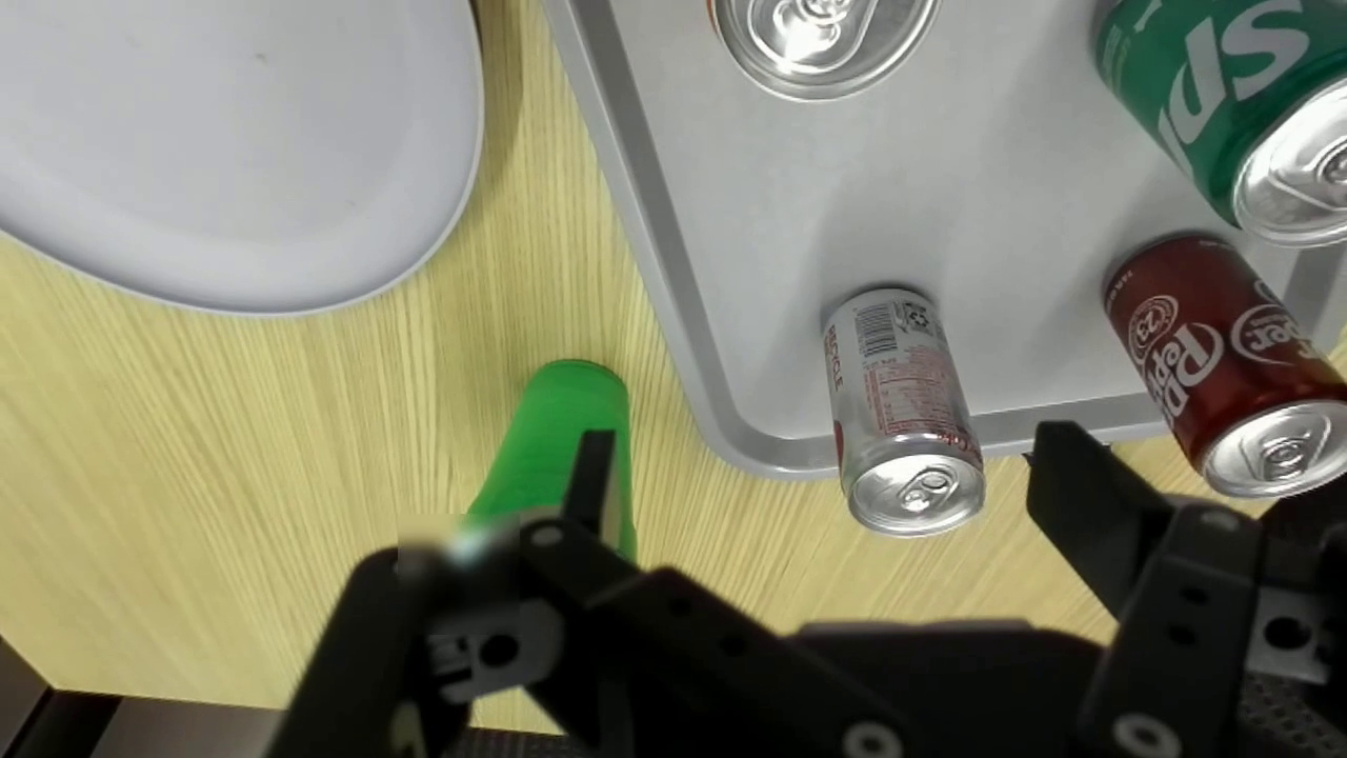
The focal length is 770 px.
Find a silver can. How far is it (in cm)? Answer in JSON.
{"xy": [910, 390], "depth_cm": 31.1}
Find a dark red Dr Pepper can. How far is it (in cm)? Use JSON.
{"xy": [1210, 346], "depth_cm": 29.3}
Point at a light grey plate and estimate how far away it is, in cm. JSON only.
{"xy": [230, 137], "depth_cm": 32.3}
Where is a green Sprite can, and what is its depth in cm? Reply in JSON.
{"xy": [1222, 95], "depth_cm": 21.2}
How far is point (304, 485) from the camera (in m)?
0.49
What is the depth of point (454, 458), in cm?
47.0
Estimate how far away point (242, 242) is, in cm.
35.9
